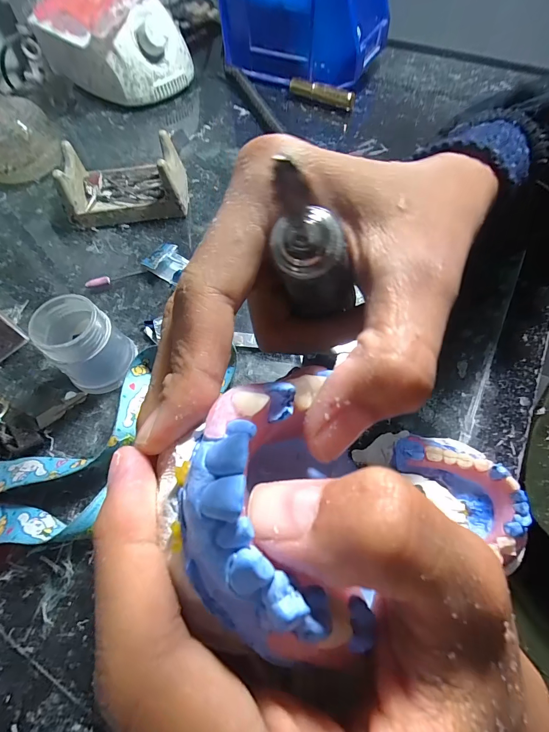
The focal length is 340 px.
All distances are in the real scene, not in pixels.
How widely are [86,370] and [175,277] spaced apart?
0.321 feet

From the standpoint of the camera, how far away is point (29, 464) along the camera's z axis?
0.630 ft

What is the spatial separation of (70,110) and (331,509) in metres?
0.624

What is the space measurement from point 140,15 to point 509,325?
45.6cm

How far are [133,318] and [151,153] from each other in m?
0.208

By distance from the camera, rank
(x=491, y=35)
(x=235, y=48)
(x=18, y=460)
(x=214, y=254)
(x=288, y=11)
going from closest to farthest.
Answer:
(x=214, y=254)
(x=18, y=460)
(x=288, y=11)
(x=235, y=48)
(x=491, y=35)

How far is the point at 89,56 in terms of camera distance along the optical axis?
35.8 cm

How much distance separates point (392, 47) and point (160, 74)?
293mm

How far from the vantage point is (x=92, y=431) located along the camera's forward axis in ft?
0.684

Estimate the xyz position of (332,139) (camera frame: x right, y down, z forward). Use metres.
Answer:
(0.060, -0.233, 0.349)

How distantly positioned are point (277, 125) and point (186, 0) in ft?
1.249

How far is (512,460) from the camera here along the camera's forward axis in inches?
7.76

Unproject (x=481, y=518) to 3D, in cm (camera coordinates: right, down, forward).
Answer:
(10.2, 7.5, 16.7)

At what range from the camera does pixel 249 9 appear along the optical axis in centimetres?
36.9

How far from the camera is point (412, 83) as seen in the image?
392 mm

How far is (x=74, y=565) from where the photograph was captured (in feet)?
0.570

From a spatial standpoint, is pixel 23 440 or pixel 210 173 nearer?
pixel 23 440

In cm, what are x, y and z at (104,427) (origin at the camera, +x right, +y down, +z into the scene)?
(-10.5, 3.8, 20.9)

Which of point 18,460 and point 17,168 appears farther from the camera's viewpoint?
point 17,168

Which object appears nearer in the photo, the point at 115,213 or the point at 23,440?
the point at 23,440

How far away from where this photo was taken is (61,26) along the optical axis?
1.069ft

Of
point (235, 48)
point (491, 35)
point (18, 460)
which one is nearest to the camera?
point (18, 460)

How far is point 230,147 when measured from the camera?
1.129 feet
